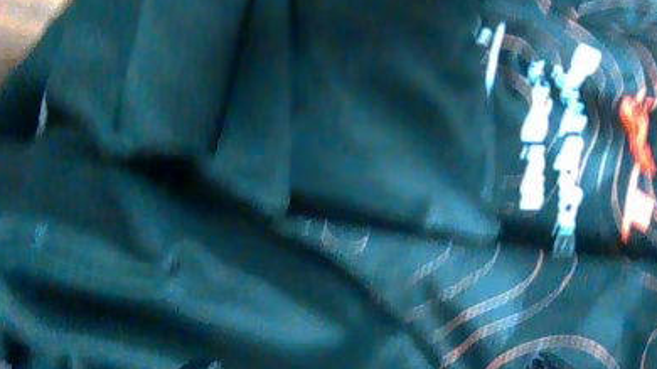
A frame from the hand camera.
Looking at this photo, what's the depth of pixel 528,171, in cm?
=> 20.1
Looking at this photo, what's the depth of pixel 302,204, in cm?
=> 18.5
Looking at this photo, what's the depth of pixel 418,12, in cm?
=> 17.0
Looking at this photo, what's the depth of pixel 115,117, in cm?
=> 15.3
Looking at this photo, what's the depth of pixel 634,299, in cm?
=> 19.4
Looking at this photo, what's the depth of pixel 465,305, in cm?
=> 18.6
